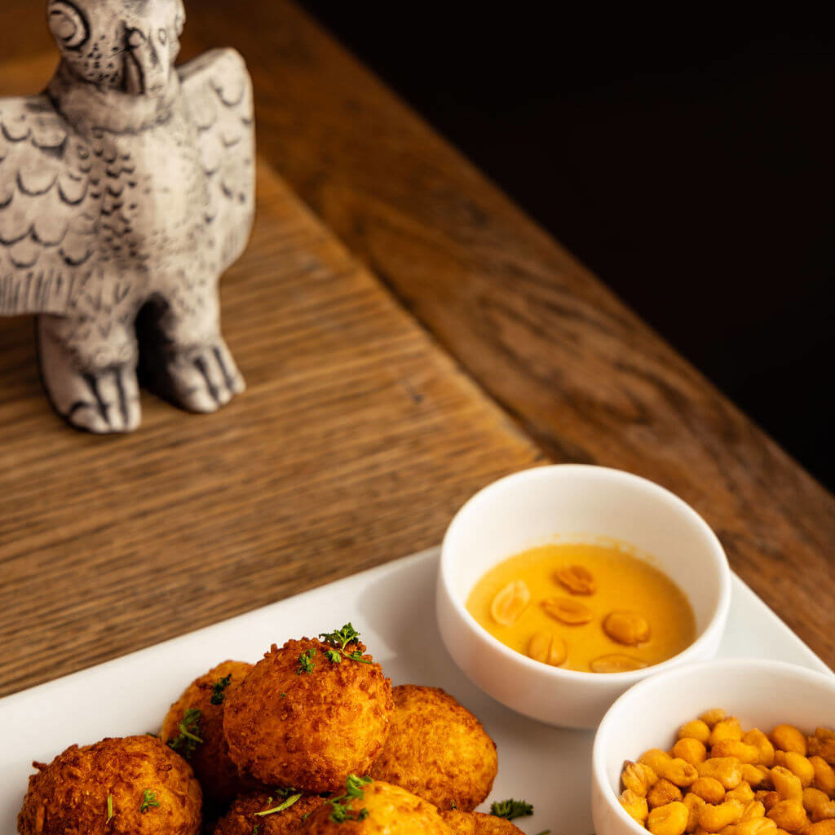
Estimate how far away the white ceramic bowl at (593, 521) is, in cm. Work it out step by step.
Edges: (436, 592), (732, 592)
Real size: about 8.6 cm
Apparent size = 732 - 436 = 296 px
Focal length: about 2370 px
Distance from the camera = focal length * real size / apparent size = 2370 * 8.6 / 296 = 68.9 cm
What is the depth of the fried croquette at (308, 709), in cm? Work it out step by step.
Edges: (223, 709), (392, 709)
Real size: about 4.4 cm
Apparent size = 392 - 223 = 169 px
Distance from the camera = focal length * real size / apparent size = 2370 * 4.4 / 169 = 61.7 cm
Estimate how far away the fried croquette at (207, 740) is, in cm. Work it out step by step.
Edges: (221, 662), (226, 803)
Real size: about 3.8 cm
Apparent size = sqrt((226 - 221)^2 + (803 - 662)^2) = 141 px
Distance from the camera = focal length * real size / apparent size = 2370 * 3.8 / 141 = 63.9 cm
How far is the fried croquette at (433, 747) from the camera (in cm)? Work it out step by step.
Edges: (386, 736), (498, 769)
Real size: about 3.1 cm
Apparent size = sqrt((498 - 386)^2 + (769 - 736)^2) = 117 px
Distance from the camera = focal length * real size / apparent size = 2370 * 3.1 / 117 = 62.8 cm
